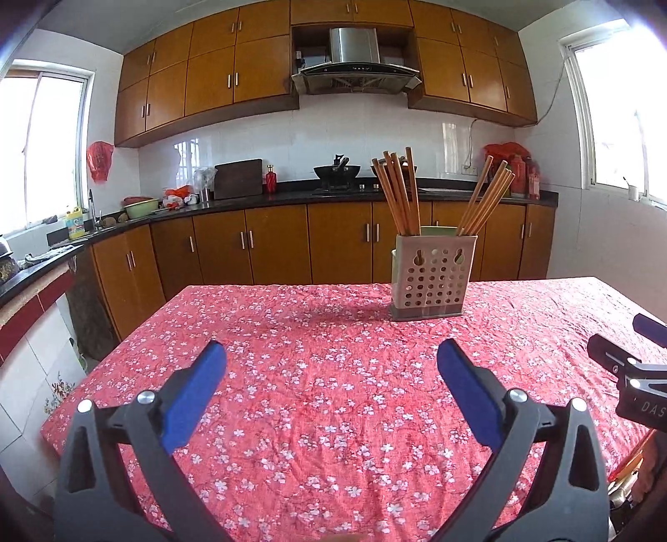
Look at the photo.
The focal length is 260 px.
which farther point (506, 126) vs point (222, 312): point (506, 126)
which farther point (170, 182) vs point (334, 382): point (170, 182)
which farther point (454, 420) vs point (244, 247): point (244, 247)
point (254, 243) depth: 152cm
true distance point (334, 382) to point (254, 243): 136cm
